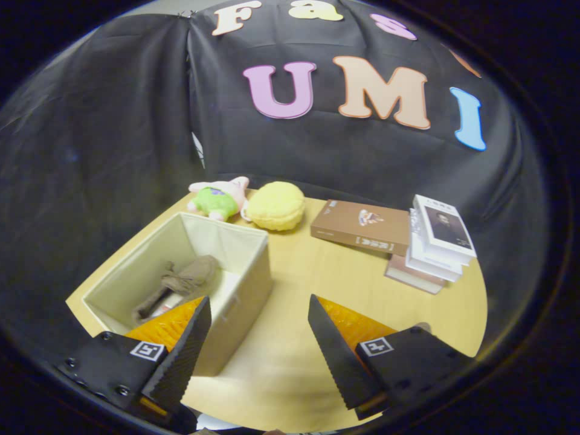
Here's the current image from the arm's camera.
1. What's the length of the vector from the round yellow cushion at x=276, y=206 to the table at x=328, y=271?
225 mm
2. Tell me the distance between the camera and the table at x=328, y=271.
440 mm
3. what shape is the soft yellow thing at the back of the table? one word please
round
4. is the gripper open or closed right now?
the gripper is open, with a gap between its two fingers.
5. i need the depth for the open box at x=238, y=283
226 mm
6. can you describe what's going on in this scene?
a gripper is held over a light wooden table with a beige open bin, a couple of soft toy-like things, a flat brown item and a stack of books on it. there's a brown object inside the bin. behind the table hangs a dark cloth with big colorful letters on it.
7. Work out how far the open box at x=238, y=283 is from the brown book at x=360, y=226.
370 mm
